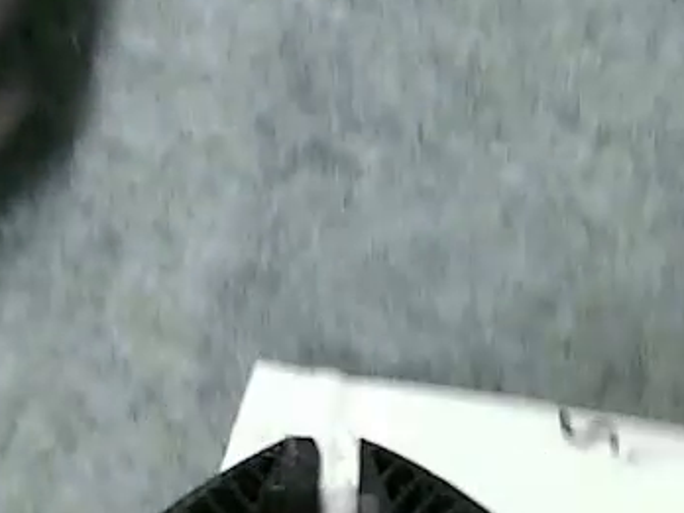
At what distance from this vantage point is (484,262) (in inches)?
7.27

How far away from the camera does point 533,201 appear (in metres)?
0.19

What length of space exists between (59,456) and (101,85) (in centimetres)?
7.8

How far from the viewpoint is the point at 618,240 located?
186 mm

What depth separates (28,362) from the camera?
0.595 ft

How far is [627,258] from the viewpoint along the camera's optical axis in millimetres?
186

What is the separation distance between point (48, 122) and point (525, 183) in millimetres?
101

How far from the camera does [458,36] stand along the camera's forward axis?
0.19 metres

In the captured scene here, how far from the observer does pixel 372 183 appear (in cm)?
18.7

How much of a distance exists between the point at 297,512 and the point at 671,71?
0.13 metres

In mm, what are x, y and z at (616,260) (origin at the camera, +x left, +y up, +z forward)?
(-57, -1, 186)

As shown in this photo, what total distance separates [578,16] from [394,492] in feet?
0.39

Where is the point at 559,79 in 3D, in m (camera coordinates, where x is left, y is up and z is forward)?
(-0.046, 0.037, 0.190)

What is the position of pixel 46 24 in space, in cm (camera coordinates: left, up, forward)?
(6.3, 4.9, 19.8)

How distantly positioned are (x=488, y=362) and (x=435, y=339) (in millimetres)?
12

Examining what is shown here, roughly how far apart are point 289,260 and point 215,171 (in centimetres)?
2.4

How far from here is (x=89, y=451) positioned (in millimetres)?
179

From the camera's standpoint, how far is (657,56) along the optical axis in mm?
191
